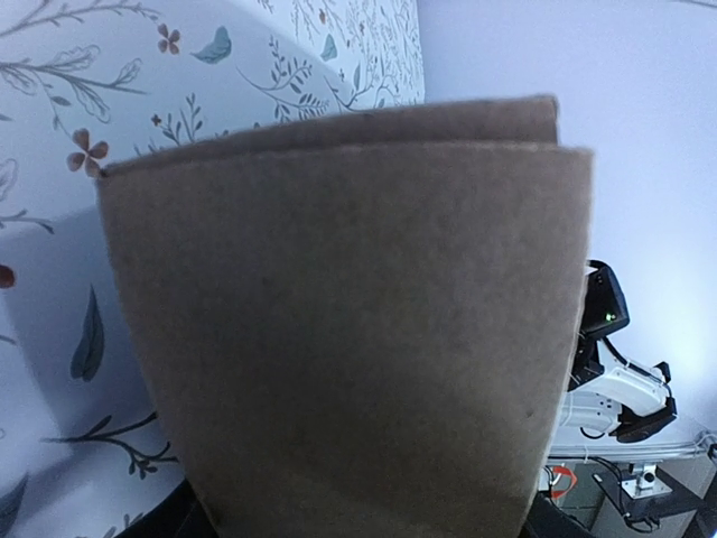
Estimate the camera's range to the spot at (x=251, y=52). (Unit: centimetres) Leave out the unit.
16
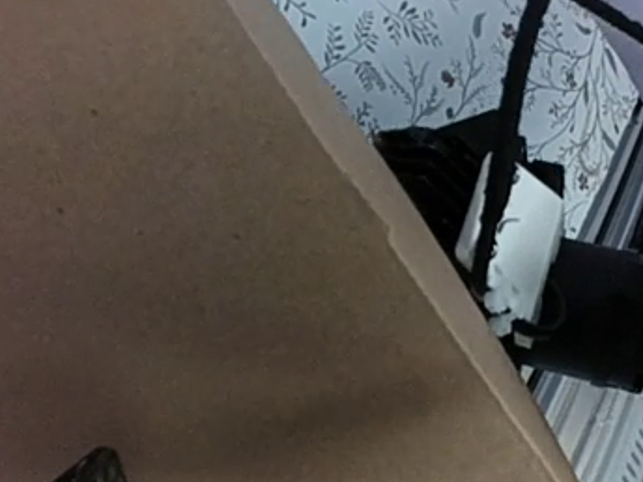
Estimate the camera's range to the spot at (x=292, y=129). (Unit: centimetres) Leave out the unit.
11
